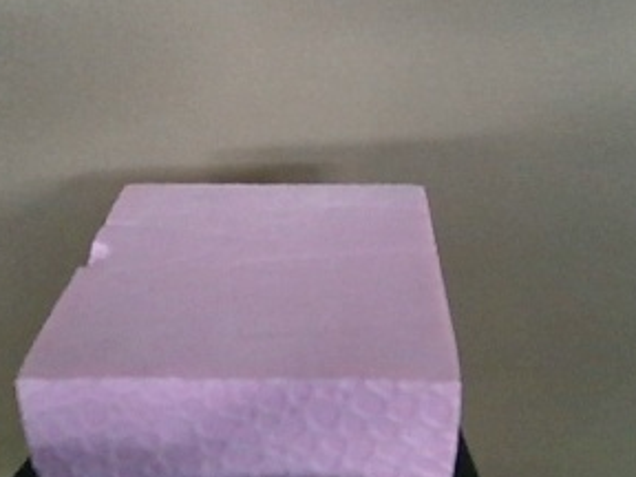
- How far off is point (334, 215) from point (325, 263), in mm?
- 19 mm.
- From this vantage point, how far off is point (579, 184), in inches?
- 8.8 in.
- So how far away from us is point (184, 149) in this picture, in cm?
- 20.1 cm.
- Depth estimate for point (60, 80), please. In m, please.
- 0.190 m.
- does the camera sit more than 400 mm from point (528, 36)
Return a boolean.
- False
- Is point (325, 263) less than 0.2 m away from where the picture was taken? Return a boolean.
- True
